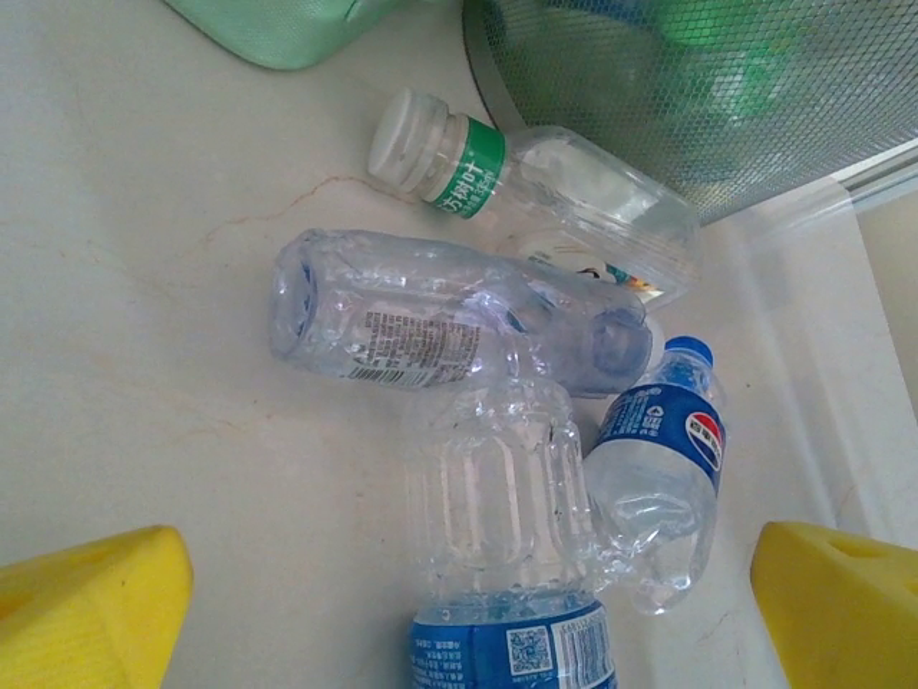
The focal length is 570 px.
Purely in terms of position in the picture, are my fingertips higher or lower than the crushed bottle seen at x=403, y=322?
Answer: lower
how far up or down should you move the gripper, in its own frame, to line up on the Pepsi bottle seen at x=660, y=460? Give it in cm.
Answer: 6.8 cm down
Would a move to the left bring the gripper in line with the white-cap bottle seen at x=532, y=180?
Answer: no
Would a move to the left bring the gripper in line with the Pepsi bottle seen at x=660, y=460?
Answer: no
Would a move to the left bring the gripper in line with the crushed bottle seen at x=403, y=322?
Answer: yes
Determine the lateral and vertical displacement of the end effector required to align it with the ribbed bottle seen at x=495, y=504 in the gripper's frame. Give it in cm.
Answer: 0.9 cm right, 4.8 cm down
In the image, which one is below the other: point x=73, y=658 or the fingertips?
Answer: point x=73, y=658
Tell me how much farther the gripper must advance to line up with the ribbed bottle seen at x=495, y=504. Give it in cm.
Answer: 6.7 cm
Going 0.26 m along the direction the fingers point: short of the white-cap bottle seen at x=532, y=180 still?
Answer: no
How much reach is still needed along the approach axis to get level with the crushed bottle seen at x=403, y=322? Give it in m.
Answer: 0.091 m
